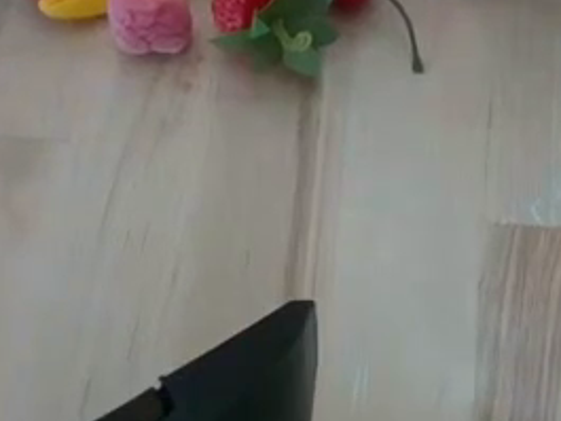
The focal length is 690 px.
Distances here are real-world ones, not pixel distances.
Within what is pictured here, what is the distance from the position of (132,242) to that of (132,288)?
0.047ft

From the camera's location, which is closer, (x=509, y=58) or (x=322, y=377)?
(x=322, y=377)

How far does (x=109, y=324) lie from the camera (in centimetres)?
21.4

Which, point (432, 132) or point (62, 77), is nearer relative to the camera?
point (432, 132)

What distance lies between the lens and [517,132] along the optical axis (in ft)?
0.70

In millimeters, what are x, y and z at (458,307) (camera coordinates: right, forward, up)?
(53, 198, -29)

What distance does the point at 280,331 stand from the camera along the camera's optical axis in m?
0.09

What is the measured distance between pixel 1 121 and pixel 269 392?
0.19 metres

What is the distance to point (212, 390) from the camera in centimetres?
7.6

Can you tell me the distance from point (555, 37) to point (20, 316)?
19.2 cm

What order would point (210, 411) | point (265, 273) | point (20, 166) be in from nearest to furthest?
point (210, 411) → point (265, 273) → point (20, 166)

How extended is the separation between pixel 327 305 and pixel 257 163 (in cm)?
5.1

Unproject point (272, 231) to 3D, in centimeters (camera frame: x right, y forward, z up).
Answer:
(-0.2, 21.5, -0.6)

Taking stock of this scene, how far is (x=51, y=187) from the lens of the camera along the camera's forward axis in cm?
23.1

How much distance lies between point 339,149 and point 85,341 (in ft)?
0.31

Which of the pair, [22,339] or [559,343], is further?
[22,339]

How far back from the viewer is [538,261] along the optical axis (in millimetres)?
198

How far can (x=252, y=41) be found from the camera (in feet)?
0.70

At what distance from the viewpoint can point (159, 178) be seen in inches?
8.89

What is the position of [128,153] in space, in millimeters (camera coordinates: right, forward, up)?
(-47, 230, 18)

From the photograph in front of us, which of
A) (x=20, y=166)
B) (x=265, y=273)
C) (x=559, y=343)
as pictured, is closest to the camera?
(x=559, y=343)

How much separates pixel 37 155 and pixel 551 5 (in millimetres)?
178

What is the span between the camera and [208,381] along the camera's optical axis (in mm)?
78
